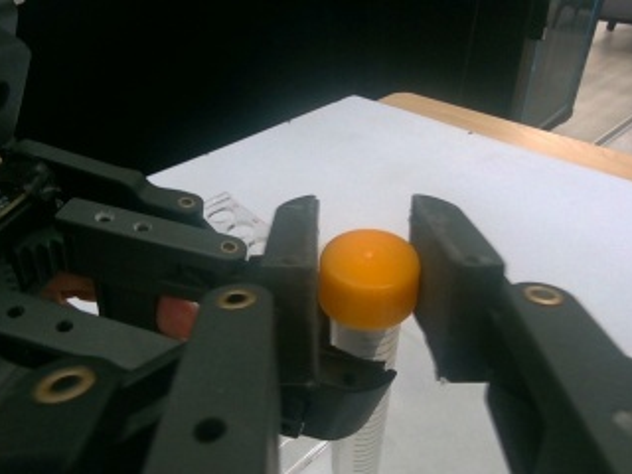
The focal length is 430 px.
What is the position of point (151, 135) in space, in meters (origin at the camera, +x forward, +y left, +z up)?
(0.977, 0.368, 0.228)

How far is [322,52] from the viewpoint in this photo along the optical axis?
1.277 metres

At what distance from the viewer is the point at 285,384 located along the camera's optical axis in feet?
0.278

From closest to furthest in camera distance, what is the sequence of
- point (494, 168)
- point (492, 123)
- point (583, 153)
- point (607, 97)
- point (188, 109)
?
point (494, 168)
point (583, 153)
point (492, 123)
point (188, 109)
point (607, 97)

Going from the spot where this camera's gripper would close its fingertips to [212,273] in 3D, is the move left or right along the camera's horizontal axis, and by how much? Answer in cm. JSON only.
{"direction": "left", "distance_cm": 4.1}

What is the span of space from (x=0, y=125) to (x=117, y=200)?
0.106 ft

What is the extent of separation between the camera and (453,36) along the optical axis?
132.9cm

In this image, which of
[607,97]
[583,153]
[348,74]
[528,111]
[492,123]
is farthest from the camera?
[607,97]

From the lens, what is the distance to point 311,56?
1.252 m

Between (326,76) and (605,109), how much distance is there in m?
1.729

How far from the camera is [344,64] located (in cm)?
136.7

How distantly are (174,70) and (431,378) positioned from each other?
3.029 ft

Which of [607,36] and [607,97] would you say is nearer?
[607,97]

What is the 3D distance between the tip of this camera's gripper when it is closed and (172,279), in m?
0.053

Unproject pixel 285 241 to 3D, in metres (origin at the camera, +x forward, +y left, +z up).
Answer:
(0.085, 0.006, -0.001)

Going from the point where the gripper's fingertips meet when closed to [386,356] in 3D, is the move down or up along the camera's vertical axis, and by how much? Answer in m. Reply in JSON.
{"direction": "down", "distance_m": 0.022}

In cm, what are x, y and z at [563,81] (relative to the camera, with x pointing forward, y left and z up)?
(174.9, -104.0, 65.1)

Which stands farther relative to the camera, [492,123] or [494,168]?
[492,123]

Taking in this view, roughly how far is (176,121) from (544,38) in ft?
3.890

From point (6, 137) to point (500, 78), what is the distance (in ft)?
5.121

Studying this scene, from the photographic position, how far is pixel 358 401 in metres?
0.095

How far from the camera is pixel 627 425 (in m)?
0.045

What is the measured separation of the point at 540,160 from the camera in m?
0.447

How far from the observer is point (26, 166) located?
0.378ft

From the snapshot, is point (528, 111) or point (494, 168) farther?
point (528, 111)

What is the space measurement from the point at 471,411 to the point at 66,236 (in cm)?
21.9

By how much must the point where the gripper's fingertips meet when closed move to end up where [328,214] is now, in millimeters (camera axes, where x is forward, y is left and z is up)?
(290, 1, 28)
